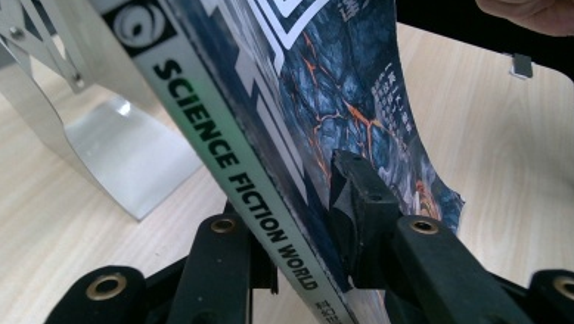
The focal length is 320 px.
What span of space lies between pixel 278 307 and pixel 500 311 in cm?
19.1

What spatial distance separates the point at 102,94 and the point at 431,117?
0.356 m

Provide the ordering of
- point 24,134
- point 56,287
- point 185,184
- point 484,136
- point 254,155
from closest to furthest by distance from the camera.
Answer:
point 254,155 < point 56,287 < point 185,184 < point 24,134 < point 484,136

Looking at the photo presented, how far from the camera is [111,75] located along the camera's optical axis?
0.294 metres

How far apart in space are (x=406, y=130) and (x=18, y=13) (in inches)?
11.71

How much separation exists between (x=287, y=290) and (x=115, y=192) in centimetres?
16.4

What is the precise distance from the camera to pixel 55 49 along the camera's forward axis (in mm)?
269

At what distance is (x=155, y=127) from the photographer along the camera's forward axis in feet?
1.029

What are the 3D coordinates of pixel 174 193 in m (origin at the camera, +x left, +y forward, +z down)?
(0.096, 0.271, 0.027)

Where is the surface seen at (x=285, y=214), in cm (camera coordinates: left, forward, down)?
(0.0, 6.1, 1.0)

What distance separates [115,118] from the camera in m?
0.317

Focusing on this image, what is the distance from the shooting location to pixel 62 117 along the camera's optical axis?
316mm

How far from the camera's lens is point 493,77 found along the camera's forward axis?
0.400 metres

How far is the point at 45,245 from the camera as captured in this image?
23.7 cm

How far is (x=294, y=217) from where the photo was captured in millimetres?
62

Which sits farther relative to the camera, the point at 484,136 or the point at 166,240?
the point at 484,136

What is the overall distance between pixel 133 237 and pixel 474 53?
45.8cm

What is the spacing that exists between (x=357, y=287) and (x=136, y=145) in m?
0.274

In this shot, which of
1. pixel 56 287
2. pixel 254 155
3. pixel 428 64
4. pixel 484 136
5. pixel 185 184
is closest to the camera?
pixel 254 155

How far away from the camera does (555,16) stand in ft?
0.665

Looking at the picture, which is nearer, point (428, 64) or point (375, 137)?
point (375, 137)

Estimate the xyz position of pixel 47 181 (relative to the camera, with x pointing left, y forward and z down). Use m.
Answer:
(0.207, 0.269, 0.017)

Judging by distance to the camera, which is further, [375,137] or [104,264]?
[104,264]
